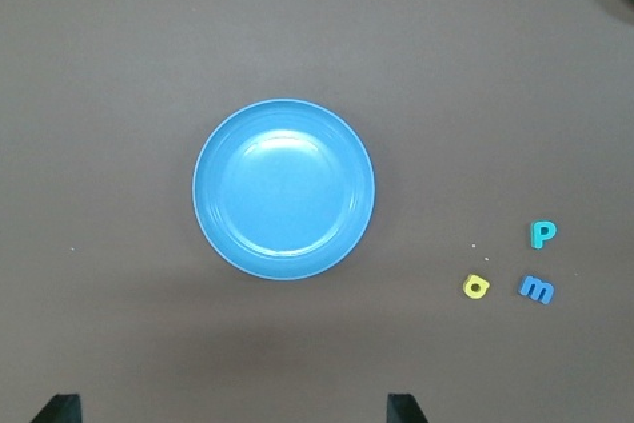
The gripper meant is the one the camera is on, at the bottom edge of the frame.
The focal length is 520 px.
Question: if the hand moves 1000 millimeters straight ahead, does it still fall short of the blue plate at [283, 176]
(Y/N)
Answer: N.

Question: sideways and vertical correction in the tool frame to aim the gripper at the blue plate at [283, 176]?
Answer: Right 3 centimeters and up 6 centimeters.

